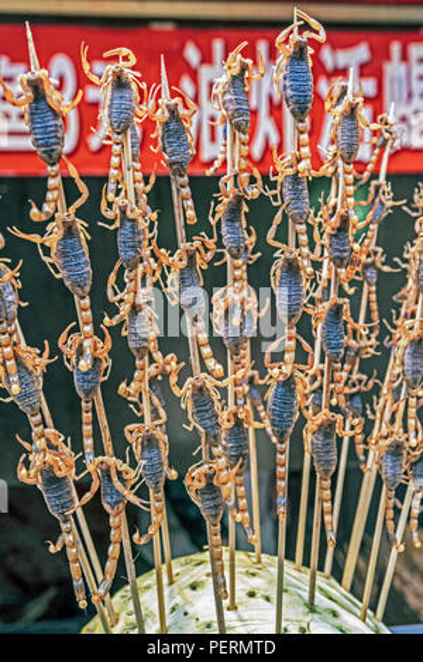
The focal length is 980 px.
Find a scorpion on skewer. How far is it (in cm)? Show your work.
Position in the image: (69, 261)
Opposite edges: (66, 159), (89, 368)
Size in the image = √((89 − 66)² + (368 − 159)²) = 210 px
Actual size ≈ 6.5 cm
Depth = focal length × actual size ÷ size in the image = 980 × 6.5 ÷ 210 = 30.3 cm
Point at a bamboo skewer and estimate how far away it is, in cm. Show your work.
Position in the image: (284, 523)
Opposite edges: (279, 633), (296, 16)
Size in the image = √((296 − 279)² + (633 − 16)²) = 617 px
Actual size ≈ 20.3 cm
Depth = focal length × actual size ÷ size in the image = 980 × 20.3 ÷ 617 = 32.2 cm
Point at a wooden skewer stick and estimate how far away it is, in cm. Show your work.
Position in the image: (191, 348)
Opposite edges: (161, 57), (220, 631)
Size in the image = √((220 − 161)² + (631 − 57)²) = 577 px
Actual size ≈ 19.6 cm
Depth = focal length × actual size ÷ size in the image = 980 × 19.6 ÷ 577 = 33.3 cm
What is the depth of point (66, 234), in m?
0.299
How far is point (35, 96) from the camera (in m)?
0.290
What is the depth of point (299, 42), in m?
0.306
